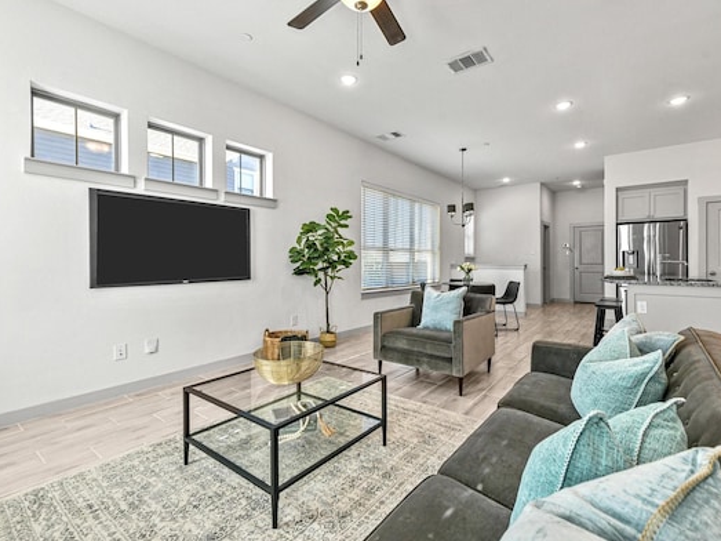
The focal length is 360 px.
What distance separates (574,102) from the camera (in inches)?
160

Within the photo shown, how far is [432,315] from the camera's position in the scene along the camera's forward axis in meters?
3.34

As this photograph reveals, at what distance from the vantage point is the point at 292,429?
2.19 m

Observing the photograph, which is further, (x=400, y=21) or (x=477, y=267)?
(x=477, y=267)

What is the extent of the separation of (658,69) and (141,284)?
5.22 metres

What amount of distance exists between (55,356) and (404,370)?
9.32 feet

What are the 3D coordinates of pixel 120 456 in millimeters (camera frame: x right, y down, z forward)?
(-1369, 1063, 2192)

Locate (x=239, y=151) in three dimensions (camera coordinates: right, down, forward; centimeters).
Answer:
(-134, -134, 410)

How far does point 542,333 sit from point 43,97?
623 cm

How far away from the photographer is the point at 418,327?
339cm

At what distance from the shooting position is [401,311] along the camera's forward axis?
3.52 m

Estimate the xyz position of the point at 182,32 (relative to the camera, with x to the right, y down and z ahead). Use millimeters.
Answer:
(-1467, -1985, 3046)

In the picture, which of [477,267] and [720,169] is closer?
[720,169]

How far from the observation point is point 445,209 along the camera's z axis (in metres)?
7.75

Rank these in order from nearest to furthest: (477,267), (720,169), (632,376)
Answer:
1. (632,376)
2. (720,169)
3. (477,267)

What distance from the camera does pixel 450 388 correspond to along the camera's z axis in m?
3.12

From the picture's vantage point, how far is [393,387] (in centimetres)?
319

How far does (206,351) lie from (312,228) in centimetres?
174

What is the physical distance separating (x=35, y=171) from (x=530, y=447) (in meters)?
3.52

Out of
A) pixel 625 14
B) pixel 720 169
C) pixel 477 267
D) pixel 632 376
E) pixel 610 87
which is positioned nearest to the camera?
pixel 632 376

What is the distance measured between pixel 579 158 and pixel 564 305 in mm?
3762

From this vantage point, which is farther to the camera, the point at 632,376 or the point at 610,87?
the point at 610,87

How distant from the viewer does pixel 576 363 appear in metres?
2.01
